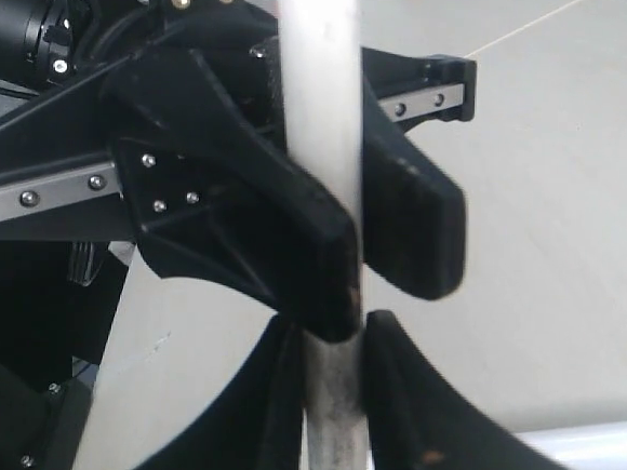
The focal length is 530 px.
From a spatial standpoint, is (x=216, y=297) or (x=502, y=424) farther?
(x=216, y=297)

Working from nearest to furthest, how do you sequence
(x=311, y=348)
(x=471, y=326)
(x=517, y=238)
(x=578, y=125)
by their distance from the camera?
(x=311, y=348) < (x=471, y=326) < (x=517, y=238) < (x=578, y=125)

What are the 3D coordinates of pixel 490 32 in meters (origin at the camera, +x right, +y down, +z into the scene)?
(0.256, -0.293, 0.758)

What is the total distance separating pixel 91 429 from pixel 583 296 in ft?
1.356

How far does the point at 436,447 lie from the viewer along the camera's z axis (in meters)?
0.069

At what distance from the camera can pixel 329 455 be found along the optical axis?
4.40 inches

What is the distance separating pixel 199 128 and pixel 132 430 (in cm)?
41.5

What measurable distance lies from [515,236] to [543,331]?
99 millimetres

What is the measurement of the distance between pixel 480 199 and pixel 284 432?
43.8 cm

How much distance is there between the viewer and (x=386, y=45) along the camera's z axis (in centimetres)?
91.6

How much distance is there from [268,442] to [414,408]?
22 mm

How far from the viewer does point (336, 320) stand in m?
0.094

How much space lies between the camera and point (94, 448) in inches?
18.16

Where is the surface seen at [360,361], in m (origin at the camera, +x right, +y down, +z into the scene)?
(0.009, 0.024, 0.104)

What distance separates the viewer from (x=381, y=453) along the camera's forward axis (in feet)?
0.309

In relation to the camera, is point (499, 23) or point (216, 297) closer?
point (216, 297)

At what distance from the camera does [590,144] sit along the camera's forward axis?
1.551ft

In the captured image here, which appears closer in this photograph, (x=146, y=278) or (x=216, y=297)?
(x=216, y=297)

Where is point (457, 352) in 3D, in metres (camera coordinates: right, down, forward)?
(0.099, 0.081, 0.371)

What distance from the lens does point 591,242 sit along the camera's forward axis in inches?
15.38

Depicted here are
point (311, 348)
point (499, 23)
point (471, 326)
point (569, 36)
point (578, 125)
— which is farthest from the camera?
point (499, 23)

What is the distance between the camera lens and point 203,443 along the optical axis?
0.072 meters

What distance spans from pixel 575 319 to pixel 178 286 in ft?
1.334
